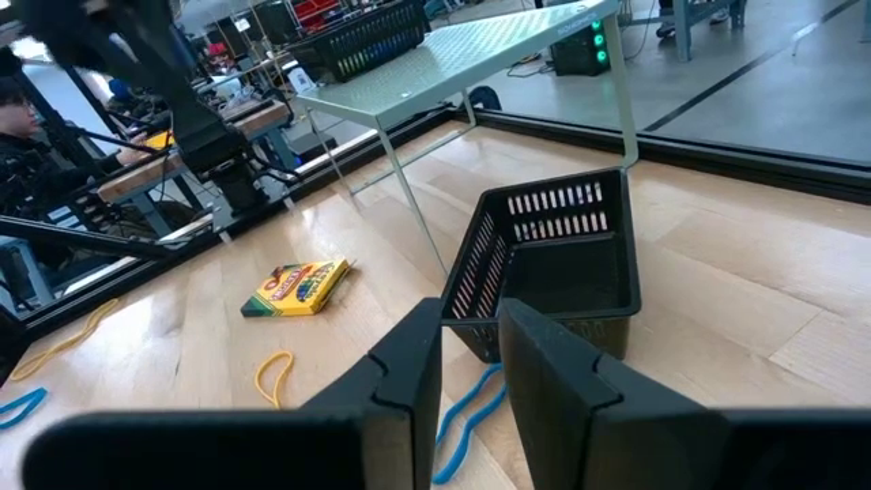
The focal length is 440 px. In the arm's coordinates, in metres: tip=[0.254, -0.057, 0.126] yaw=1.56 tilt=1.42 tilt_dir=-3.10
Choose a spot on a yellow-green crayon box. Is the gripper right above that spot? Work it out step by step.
Yellow-green crayon box: pixel (297, 287)
Spot straight below the gripper: below the picture
Gap right in the picture ≈ -0.206 m
Gap up in the picture ≈ 0.277 m
Picture right, in the arm's axes = (cos(yaw), sin(yaw)) = (cos(1.56), sin(1.56)) = (0.011, 1.000)
Picture up, in the arm's axes = (-sin(yaw), cos(yaw)) = (-1.000, 0.011)
Move = gap right × picture right + gap up × picture up = -0.206 × (0.011, 1.000) + 0.277 × (-1.000, 0.011) = (-0.279, -0.203) m
New position = tip + move = (0.254, -0.057) + (-0.279, -0.203) = (-0.025, -0.260) m
Length of the move = √((-0.279)² + (-0.203)²) = 0.345 m
Lined up (within 0.02 m)? 0.345 ≥ 0.02, so no
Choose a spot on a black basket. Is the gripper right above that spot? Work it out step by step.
Black basket: pixel (551, 259)
Spot straight below the gripper: below the picture
Gap right in the picture ≈ 0.036 m
Gap up in the picture ≈ 0.211 m
Picture right, in the arm's axes = (cos(yaw), sin(yaw)) = (cos(1.56), sin(1.56)) = (0.011, 1.000)
Picture up, in the arm's axes = (-sin(yaw), cos(yaw)) = (-1.000, 0.011)
Move = gap right × picture right + gap up × picture up = 0.036 × (0.011, 1.000) + 0.211 × (-1.000, 0.011) = (-0.211, 0.038) m
New position = tip + move = (0.254, -0.057) + (-0.211, 0.038) = (0.043, -0.019) m
Length of the move = √((-0.211)² + 0.038²) = 0.214 m
Lined up (within 0.02 m)? 0.214 ≥ 0.02, so no
